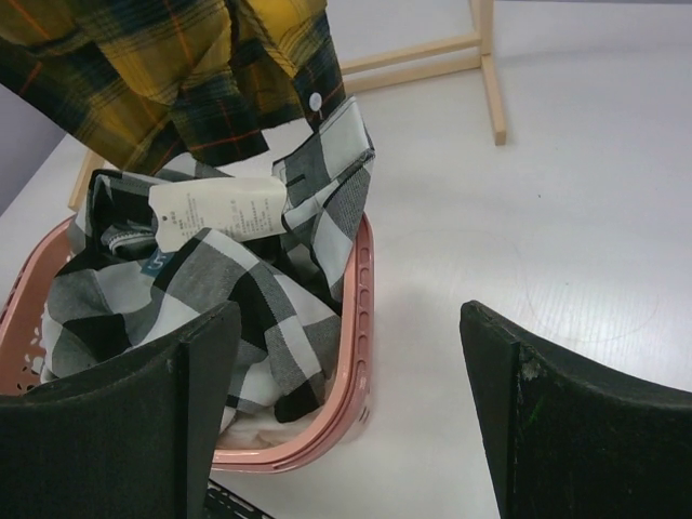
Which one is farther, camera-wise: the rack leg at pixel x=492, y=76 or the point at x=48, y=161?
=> point at x=48, y=161
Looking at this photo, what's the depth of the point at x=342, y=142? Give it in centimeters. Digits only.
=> 26.7
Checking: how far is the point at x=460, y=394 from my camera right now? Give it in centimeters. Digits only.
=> 38.8
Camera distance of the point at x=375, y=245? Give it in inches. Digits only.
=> 18.8
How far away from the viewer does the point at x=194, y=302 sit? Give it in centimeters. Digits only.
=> 26.2
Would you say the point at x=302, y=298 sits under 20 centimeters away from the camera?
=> No
